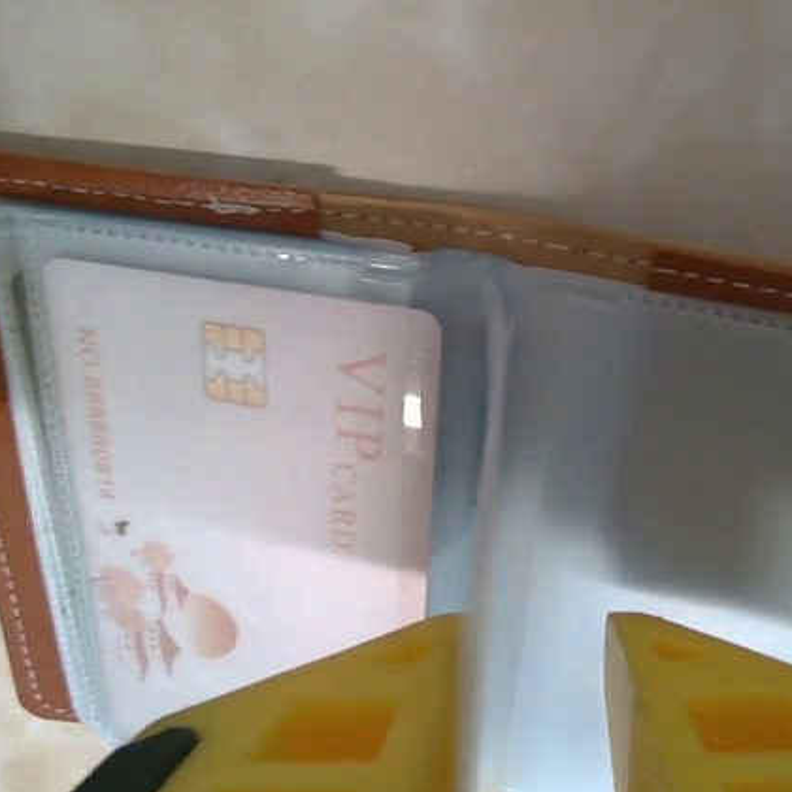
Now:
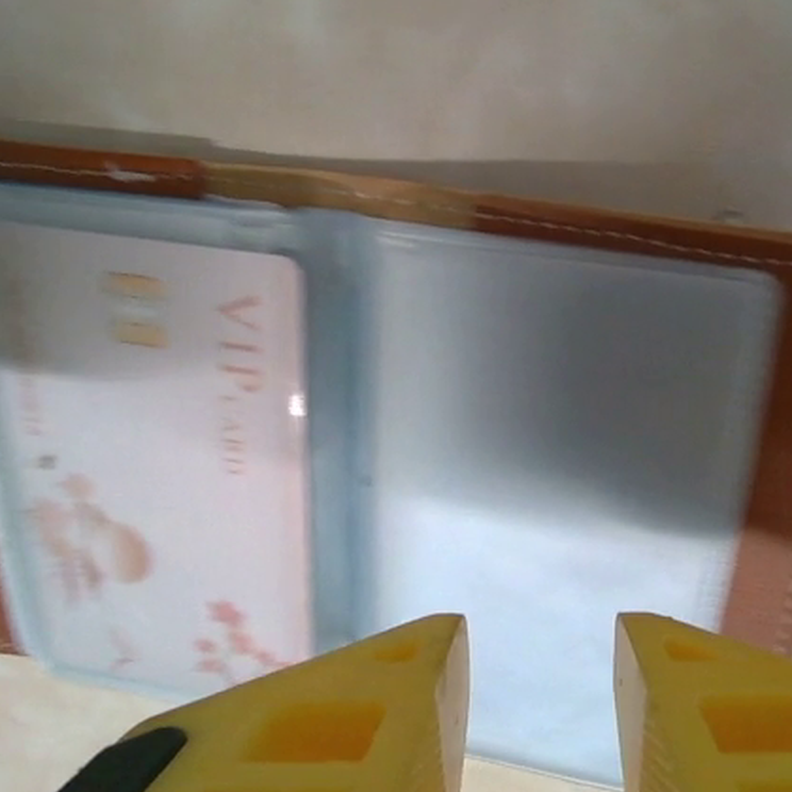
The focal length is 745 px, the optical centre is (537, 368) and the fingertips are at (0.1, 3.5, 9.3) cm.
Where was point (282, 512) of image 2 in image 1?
[397, 590]
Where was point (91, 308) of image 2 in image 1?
[180, 361]
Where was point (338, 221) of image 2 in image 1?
[484, 269]
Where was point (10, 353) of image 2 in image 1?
[81, 408]
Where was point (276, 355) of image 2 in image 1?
[403, 421]
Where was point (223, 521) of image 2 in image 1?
[326, 597]
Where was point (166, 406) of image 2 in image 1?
[266, 472]
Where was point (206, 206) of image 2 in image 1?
[323, 247]
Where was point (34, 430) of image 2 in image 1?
[107, 493]
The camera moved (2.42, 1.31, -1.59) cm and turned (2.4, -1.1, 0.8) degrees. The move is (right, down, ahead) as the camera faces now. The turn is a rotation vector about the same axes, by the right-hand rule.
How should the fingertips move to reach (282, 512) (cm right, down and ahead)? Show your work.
Match in image 1: (397, 590)
Lens distortion: small
Without the rotation = (397, 590) rotated by (-2.4, 1.1, -0.8) degrees = (413, 625)
Parallax in x = 413 - 282 = 131 px
Pixels from centre = 413 - 537 = -124 px
Depth = (focal length × move right - pixels from centre × move ahead) / parallax = (745 × 2.42 - (-124) × (-1.59)) / 131 = (1802.9 - 197.16) / 131 = 1605.74 / 131 = 12.3 cm
Right of the camera = (x - centre x) × depth / focal length = (282 - 537) × 12.3 / 745 = -4.2 cm
Down from the camera = (y - centre y) × depth / focal length = (512 - 368) × 12.3 / 745 = 2.4 cm
Offset = (right, down, depth) - fingertips = (-4.2, 2.4, 12.3) - (0.1, 3.5, 9.3) = (-4.3, -1.1, 3.0) cm
If I closed now, would that point be between the fingertips? no
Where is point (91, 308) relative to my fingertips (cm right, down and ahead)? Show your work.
Match in image 1: (180, 361)
Lens distortion: small
Without the rotation = (180, 361) rotated by (-2.4, 1.1, -0.8) degrees = (197, 397)
Parallax in x = 197 - 91 = 106 px
Pixels from centre = 197 - 537 = -340 px
Depth = (focal length × move right - pixels from centre × move ahead) / parallax = (745 × 2.42 - (-340) × (-1.59)) / 106 = (1802.9 - 540.6) / 106 = 1262.3 / 106 = 11.9 cm
Right of the camera = (x - centre x) × depth / focal length = (91 - 537) × 11.9 / 745 = -7.1 cm
Down from the camera = (y - centre y) × depth / focal length = (308 - 368) × 11.9 / 745 = -1.0 cm
Offset = (right, down, depth) - fingertips = (-7.1, -1.0, 11.9) - (0.1, 3.5, 9.3) = (-7.2, -4.5, 2.6) cm
If I closed now, would that point be between the fingertips? no
